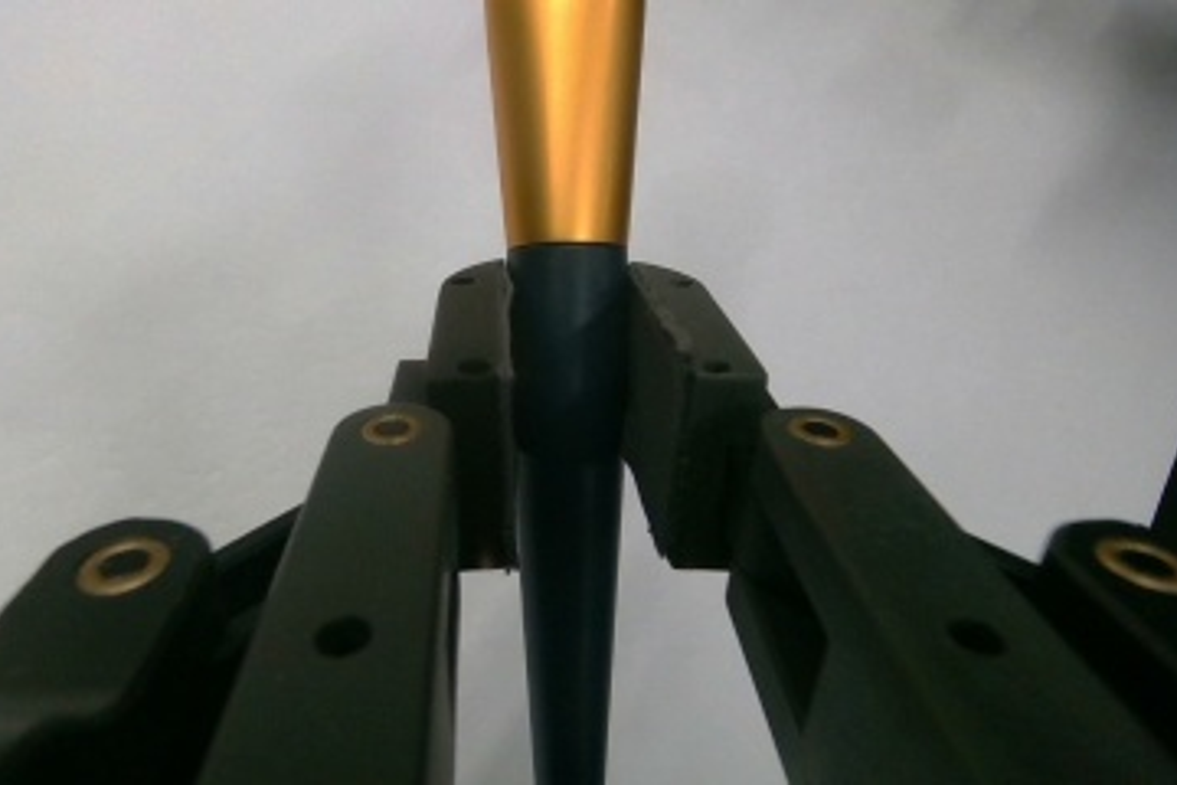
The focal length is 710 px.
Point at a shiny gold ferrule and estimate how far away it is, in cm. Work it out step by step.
Location: (563, 40)
Opposite edges: (498, 124), (635, 124)
Size in the image = 635 - 498 = 137 px
True size ~ 1.7 cm
Depth = focal length * true size / size in the image = 710 * 1.7 / 137 = 8.8 cm
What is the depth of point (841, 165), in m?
0.254
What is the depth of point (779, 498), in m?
0.069
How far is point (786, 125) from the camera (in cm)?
25.9
